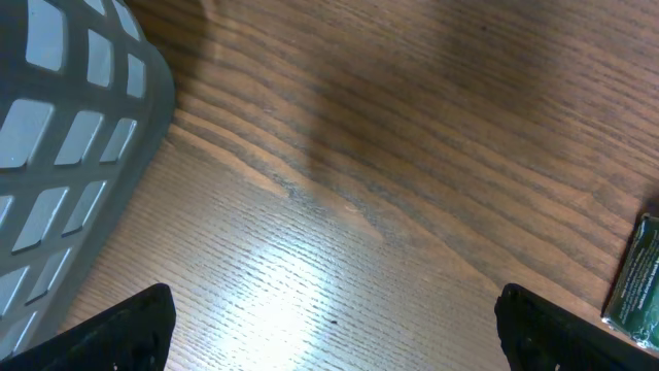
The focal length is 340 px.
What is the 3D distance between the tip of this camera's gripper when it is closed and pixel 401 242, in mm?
104

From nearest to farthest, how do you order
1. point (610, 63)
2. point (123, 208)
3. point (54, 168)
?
point (54, 168) < point (610, 63) < point (123, 208)

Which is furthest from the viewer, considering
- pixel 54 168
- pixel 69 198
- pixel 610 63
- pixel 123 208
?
pixel 123 208

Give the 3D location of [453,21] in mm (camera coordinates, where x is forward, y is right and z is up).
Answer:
(182, 66, 91)

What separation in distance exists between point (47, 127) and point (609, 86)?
0.253 m

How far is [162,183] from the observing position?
0.666ft

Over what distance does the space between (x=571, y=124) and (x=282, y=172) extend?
0.162 meters

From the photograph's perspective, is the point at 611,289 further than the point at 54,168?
Yes

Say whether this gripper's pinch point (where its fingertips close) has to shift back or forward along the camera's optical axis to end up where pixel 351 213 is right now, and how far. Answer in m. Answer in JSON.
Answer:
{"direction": "forward", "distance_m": 0.098}

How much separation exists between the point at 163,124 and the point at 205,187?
4.2 centimetres

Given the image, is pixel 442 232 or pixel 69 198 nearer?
pixel 69 198

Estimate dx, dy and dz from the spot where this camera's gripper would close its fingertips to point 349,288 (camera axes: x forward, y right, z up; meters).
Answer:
(0.101, 0.011, -0.026)

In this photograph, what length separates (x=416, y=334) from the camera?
0.194 m

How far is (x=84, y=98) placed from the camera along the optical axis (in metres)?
0.118

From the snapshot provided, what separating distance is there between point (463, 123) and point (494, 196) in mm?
44

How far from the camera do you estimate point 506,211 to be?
0.185m

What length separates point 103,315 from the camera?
7.2cm

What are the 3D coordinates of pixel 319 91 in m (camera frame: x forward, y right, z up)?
(0.191, -0.008, 0.054)

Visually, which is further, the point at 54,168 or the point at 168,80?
the point at 168,80

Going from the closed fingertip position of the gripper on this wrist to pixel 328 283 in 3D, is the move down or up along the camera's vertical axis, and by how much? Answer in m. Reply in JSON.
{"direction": "down", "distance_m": 0.024}

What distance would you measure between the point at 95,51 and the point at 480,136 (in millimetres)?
181

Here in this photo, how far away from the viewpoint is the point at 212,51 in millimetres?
196

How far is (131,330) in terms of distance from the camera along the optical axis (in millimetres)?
76

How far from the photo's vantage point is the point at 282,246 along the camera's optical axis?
198 mm

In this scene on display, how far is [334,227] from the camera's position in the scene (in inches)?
7.66

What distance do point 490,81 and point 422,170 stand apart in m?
0.060

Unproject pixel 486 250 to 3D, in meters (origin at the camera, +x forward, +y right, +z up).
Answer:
(0.187, 0.086, -0.036)
